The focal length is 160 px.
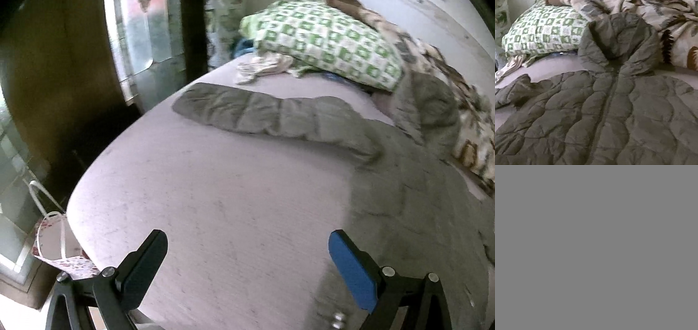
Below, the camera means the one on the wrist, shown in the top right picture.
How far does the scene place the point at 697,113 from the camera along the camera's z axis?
0.318 metres

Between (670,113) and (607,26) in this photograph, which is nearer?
(670,113)

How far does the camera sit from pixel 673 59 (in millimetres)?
613

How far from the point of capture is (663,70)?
1.992ft

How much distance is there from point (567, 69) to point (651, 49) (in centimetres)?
33.6

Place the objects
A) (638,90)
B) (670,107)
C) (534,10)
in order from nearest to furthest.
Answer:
(670,107)
(638,90)
(534,10)

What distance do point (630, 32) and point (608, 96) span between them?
11.15 inches

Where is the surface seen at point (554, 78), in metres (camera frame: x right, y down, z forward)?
(-0.147, -0.020, 0.558)

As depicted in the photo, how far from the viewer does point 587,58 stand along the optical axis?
57.1 cm

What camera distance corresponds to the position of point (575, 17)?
639 millimetres

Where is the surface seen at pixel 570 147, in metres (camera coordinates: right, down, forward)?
(-0.050, 0.116, 0.277)

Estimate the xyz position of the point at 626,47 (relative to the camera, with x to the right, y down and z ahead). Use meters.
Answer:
(0.106, -0.134, 0.593)

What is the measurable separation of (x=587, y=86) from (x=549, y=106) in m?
0.133

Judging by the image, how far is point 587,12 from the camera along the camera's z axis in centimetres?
63.3

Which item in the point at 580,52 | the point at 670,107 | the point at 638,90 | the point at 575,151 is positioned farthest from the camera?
the point at 580,52

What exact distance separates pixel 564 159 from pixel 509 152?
126mm

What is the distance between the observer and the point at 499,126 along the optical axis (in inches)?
15.55

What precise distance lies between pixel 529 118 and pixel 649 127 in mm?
276

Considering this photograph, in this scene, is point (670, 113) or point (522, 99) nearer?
point (670, 113)

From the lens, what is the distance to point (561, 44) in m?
0.677

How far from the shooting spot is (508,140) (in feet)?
0.974

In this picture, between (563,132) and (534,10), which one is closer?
(563,132)

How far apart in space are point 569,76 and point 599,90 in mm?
147
